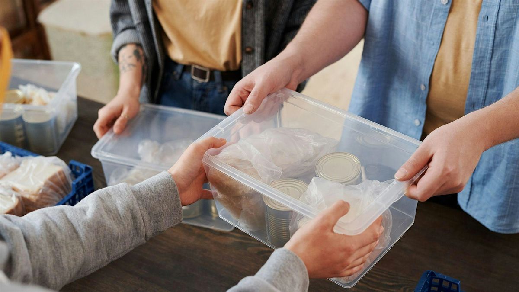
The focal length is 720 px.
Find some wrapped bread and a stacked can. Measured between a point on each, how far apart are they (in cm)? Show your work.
Wrapped bread: pixel (265, 168), depth ≈ 117.5 cm
Stacked can: pixel (281, 211), depth ≈ 114.6 cm
Difference in the image plane ≈ 7.1 cm
Depth difference = 117.5 - 114.6 = 2.9 cm
Straight-line distance = √(difference in the image plane² + depth difference²) = √(7.1² + 2.9²) = 7.7 cm
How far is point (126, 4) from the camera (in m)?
1.71
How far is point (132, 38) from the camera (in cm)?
170.7
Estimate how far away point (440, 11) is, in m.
1.38
